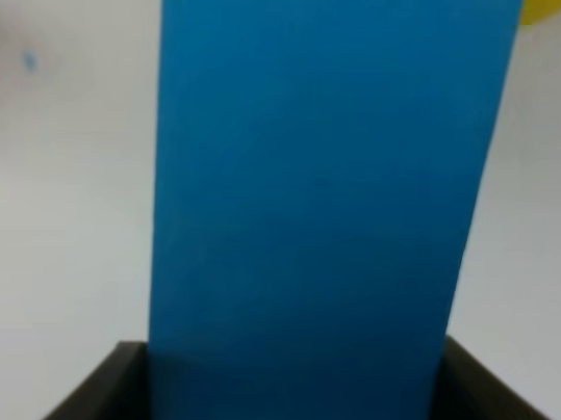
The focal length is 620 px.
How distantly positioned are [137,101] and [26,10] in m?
0.05

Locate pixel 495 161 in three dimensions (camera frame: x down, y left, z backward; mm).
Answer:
(-19, -82, -244)

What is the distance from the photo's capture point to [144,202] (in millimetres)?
241

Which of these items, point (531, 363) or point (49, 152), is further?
point (49, 152)

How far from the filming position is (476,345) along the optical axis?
0.883 ft

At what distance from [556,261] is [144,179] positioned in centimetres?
16.8

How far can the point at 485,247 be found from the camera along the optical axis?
25.6 cm

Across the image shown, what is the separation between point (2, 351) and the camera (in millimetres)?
258

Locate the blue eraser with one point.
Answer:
(328, 166)

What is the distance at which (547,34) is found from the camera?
230mm

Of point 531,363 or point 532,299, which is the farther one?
point 532,299

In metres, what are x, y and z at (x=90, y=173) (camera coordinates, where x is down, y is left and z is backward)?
(-0.014, 0.072, -0.237)

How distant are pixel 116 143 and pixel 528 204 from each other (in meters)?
0.16

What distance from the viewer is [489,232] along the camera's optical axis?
0.25 m

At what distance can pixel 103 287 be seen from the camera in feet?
0.83

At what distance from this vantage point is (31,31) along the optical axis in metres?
0.22

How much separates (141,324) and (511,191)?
0.516ft
